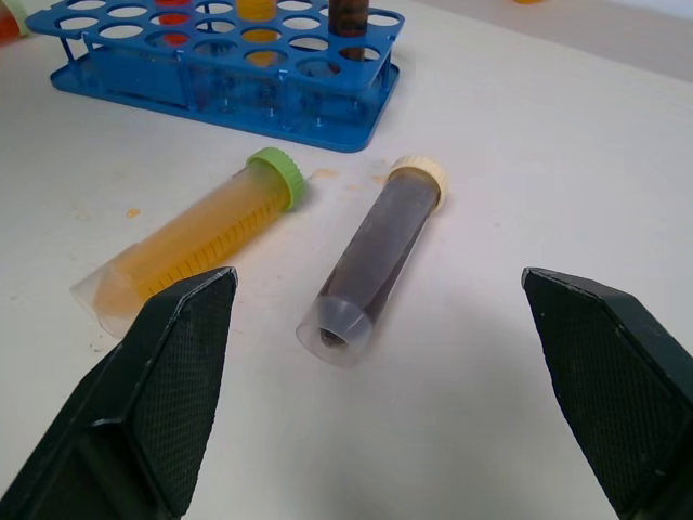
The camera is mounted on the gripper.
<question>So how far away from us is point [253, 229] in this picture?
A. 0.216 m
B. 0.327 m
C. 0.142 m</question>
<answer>A</answer>
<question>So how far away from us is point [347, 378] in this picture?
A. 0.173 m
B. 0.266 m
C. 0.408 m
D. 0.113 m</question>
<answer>A</answer>
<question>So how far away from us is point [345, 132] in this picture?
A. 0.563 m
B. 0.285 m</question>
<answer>B</answer>
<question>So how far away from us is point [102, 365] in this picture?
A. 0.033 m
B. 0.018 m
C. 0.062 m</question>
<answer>C</answer>
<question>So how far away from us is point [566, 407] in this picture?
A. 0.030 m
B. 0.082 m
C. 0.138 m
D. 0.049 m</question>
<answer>B</answer>
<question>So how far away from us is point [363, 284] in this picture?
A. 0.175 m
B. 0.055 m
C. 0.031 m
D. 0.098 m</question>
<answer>A</answer>
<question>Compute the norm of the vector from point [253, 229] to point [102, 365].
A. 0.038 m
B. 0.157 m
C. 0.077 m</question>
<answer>B</answer>
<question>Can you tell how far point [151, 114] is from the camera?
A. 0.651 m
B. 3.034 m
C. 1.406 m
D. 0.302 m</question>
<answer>D</answer>
